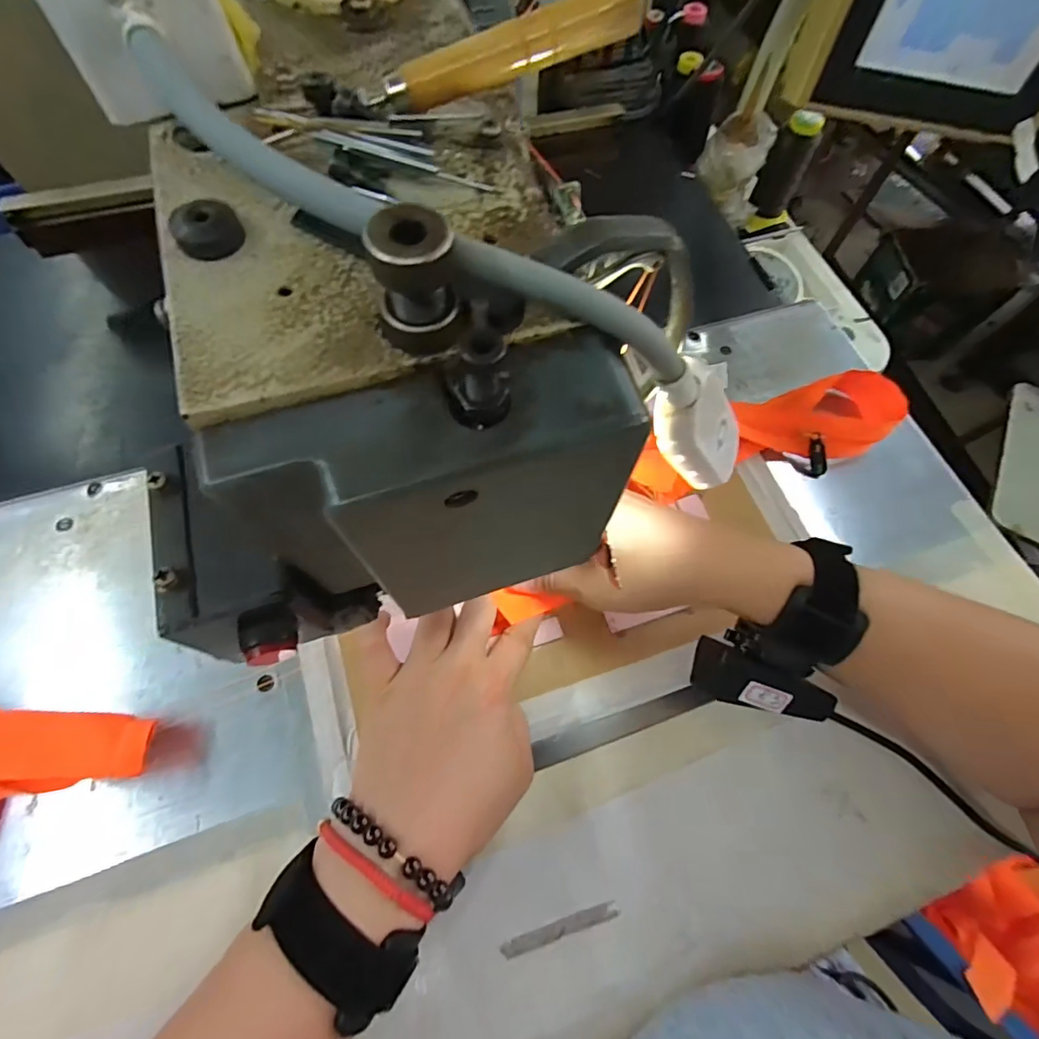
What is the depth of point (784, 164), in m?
0.601
